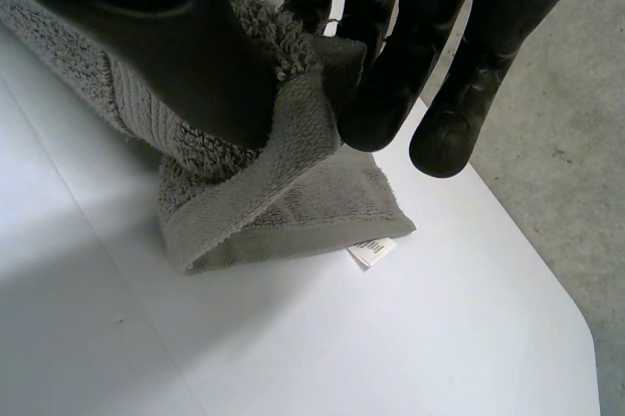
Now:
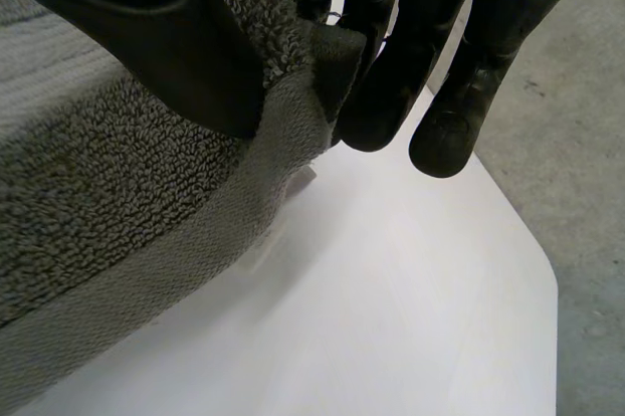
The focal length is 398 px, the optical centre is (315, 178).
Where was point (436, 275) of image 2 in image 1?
[489, 332]
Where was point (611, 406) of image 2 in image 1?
out of view
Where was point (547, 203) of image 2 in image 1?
[577, 260]
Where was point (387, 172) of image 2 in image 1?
[441, 237]
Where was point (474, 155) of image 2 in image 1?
[507, 214]
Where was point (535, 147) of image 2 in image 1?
[564, 208]
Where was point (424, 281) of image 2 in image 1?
[481, 337]
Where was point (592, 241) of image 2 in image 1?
[624, 298]
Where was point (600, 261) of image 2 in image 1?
out of view
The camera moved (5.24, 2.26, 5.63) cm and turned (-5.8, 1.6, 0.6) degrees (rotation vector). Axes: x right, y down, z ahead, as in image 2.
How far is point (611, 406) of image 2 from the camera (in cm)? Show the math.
In image 1: out of view, so can't triangulate
Depth ≈ 58.6 cm
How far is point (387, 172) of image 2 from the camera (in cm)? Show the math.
In image 1: (441, 237)
Lens distortion: small
With the camera's turn undone = (441, 237) rotated by (5.8, -1.6, -0.6) degrees = (428, 195)
Shift in x = 428 - 387 = 41 px
Pixels from centre = 428 - 315 = 113 px
Depth = (focal length × move right - pixels from centre × move ahead) / shift = (398 × 5.24 - 113 × 5.63) / 41 = (2085.52 - 636.19) / 41 = 1449.33 / 41 = 35.3 cm
